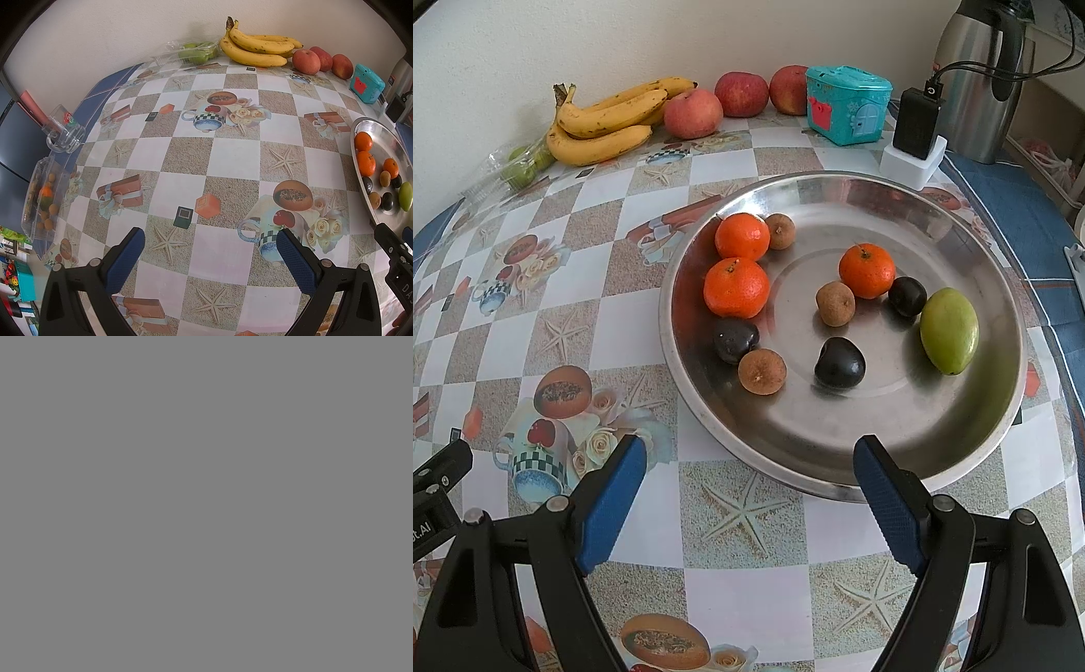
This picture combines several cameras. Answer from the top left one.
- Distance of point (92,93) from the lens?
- 42.5 centimetres
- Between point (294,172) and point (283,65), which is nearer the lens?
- Point (294,172)
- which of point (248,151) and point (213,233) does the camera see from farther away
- Point (248,151)
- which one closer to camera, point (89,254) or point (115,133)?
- Point (89,254)
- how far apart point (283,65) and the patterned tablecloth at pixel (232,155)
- 31.5 centimetres
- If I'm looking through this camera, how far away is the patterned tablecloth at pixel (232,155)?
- 20.6 centimetres
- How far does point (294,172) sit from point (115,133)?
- 32.5 centimetres
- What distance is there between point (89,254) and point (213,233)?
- 20.3 centimetres
